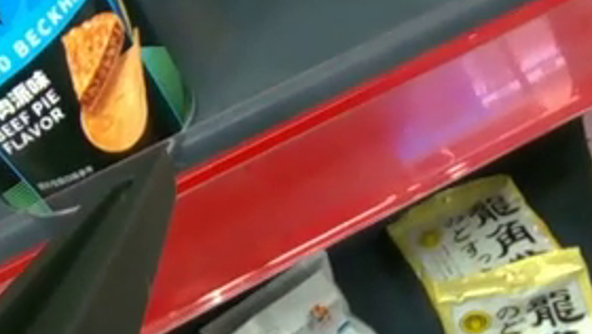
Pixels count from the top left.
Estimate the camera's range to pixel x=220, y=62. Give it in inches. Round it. Approx. 9 inches.
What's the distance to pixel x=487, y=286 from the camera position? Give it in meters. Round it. Approx. 0.59 meters.
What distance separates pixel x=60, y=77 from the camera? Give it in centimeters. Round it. Approx. 18 centimeters.
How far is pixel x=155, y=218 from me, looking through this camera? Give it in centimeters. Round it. Approx. 13 centimeters.
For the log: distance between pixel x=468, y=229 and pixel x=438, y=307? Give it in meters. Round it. Approx. 0.09 meters.
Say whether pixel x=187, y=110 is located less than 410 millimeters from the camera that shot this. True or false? True.
